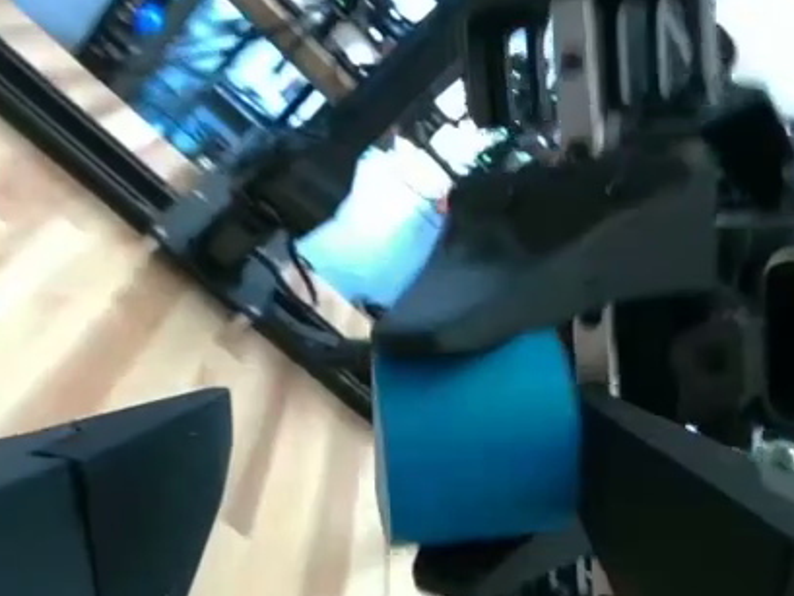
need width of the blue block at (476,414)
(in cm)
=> 3.2 centimetres wide.
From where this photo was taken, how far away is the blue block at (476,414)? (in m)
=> That's 0.100 metres.
